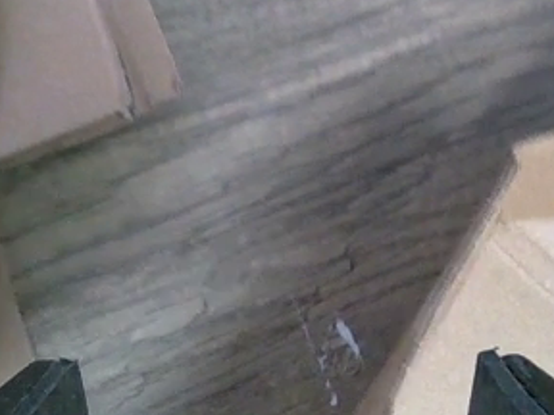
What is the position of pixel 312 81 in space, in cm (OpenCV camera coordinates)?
(1.1, -4.0, 23.4)

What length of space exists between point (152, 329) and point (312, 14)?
0.358 ft

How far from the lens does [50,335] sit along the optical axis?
0.207 m

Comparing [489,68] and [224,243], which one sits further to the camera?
[489,68]

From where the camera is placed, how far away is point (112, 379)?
209 mm

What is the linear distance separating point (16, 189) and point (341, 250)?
0.095 metres

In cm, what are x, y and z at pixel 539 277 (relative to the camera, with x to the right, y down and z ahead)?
(7.9, 2.1, 22.9)

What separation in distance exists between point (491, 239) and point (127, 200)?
0.352 feet

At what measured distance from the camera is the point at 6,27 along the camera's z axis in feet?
0.628

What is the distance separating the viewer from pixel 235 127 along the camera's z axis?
227 mm

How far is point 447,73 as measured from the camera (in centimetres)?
24.4

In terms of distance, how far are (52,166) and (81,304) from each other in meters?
0.040

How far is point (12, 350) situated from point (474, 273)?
0.128 m

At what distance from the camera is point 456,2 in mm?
249

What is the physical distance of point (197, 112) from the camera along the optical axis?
0.740 feet

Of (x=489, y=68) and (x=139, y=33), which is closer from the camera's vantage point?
(x=139, y=33)

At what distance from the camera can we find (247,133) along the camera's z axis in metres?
0.227

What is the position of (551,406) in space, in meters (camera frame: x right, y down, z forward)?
(0.027, 0.020, 0.077)

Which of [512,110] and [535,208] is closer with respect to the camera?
[535,208]

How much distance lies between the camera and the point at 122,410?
0.682ft

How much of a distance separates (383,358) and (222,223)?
0.061 m
